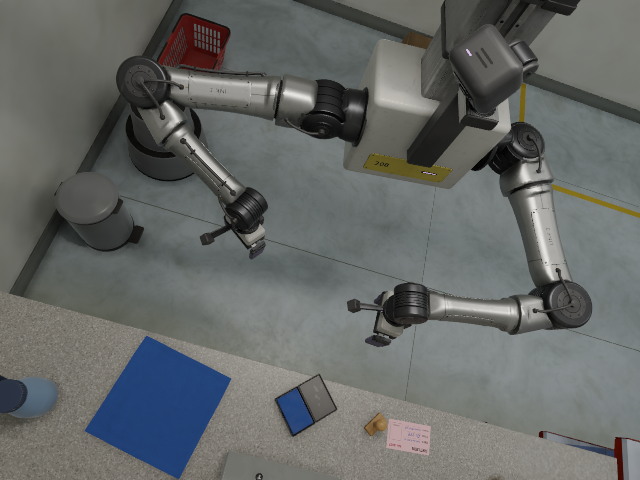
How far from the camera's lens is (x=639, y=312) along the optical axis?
2604 millimetres

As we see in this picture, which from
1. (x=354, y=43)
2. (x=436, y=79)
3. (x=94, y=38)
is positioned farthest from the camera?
(x=354, y=43)

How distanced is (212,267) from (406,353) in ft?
3.641

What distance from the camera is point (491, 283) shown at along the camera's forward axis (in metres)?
2.471

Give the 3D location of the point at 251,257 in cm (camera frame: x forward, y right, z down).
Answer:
(109.1, -17.7, 4.5)

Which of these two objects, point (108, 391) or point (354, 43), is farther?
point (354, 43)

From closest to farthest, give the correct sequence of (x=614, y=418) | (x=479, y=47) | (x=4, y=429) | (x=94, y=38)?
(x=479, y=47) < (x=4, y=429) < (x=94, y=38) < (x=614, y=418)

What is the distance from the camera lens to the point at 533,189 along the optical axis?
3.092 feet

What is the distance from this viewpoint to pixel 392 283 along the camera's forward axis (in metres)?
2.346

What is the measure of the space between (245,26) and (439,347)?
93.17 inches

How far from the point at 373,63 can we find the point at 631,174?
3.001 meters

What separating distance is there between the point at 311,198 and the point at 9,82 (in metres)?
1.450

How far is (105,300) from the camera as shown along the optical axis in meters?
2.019

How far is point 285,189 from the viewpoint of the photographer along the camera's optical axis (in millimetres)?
2426

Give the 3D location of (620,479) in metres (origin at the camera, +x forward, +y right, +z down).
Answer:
(1.370, 0.978, 0.779)

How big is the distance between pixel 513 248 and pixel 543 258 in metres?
1.816

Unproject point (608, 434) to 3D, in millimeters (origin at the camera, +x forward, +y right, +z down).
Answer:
(2277, 1560, 1051)

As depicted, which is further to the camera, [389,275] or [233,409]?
[389,275]

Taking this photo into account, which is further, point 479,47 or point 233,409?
point 233,409

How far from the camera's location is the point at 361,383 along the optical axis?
2116 mm

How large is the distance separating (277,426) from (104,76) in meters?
1.903

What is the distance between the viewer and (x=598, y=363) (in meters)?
2.420

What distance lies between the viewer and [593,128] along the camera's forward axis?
122.69 inches
